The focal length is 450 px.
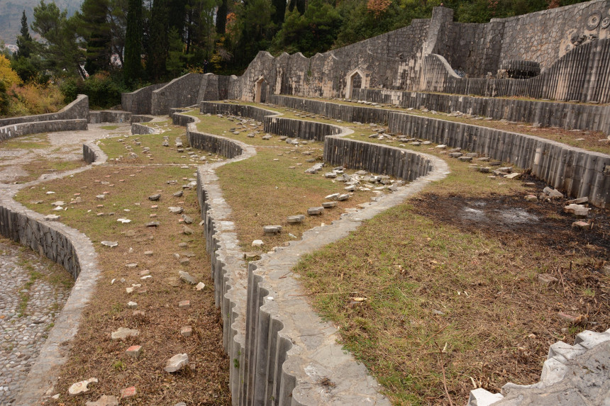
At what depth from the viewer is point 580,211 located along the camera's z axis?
547 cm

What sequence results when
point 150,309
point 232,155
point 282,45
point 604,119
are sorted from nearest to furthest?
point 150,309 < point 604,119 < point 232,155 < point 282,45

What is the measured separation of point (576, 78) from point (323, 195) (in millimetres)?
7836

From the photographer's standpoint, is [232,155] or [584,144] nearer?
[584,144]

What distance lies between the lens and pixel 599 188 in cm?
595

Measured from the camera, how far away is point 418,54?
68.8 feet

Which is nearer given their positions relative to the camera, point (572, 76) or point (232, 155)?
point (572, 76)

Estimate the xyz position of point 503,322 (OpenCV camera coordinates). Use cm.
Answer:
(131, 79, 295)

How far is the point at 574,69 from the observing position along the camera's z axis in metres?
11.2

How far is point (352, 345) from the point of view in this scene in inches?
106

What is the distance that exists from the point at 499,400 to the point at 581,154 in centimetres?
553

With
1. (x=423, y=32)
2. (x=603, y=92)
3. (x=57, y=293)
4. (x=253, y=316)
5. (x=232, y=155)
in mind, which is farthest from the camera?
(x=423, y=32)

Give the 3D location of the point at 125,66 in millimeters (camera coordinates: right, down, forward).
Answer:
(-13383, -10229, 33281)

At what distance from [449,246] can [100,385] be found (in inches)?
136

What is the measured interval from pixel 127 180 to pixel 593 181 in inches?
385

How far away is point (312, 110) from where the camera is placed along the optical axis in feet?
62.0

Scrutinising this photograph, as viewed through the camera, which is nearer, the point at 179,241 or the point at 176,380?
the point at 176,380

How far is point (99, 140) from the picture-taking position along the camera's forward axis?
1753 cm

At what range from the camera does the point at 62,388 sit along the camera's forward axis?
13.0ft

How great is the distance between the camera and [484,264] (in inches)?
153

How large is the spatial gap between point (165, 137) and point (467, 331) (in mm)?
17011

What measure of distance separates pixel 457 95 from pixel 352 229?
436 inches

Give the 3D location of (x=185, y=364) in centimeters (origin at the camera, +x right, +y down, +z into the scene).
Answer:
(-114, 155, 426)
